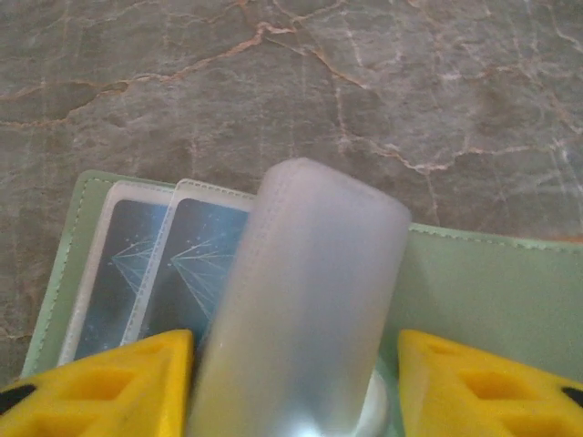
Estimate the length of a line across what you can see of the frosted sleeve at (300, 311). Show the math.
Real size ≈ 3.9 cm
Opposite edges: (226, 290), (381, 335)
Apparent size = √((381 - 226)² + (335 - 290)²) = 161 px
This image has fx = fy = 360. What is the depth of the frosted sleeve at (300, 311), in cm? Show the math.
Depth = focal length · real size / apparent size = 360 · 3.9 / 161 = 8.7 cm
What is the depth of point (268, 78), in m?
0.123
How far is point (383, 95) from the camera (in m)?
0.115
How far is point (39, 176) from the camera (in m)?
0.129
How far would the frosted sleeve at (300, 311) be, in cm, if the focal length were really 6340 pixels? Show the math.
Depth = focal length · real size / apparent size = 6340 · 3.9 / 161 = 153.6 cm
